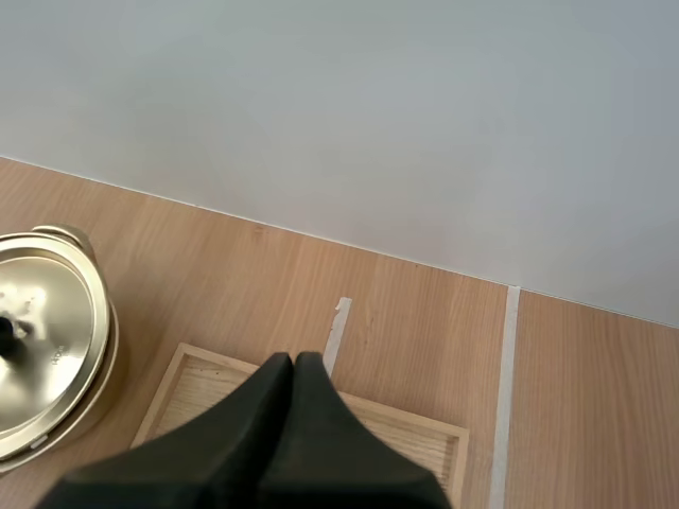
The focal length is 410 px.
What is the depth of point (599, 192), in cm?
27.9
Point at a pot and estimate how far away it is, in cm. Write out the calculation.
Pixel: (42, 339)
Edges: (59, 227), (59, 440)
Span in the image = 440 − 227 = 213 px
Real span ≈ 16.4 cm
Distance from the camera = focal length × real span ÷ span in the image = 410 × 16.4 ÷ 213 = 31.6 cm
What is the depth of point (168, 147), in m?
0.370
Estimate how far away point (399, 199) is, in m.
0.348
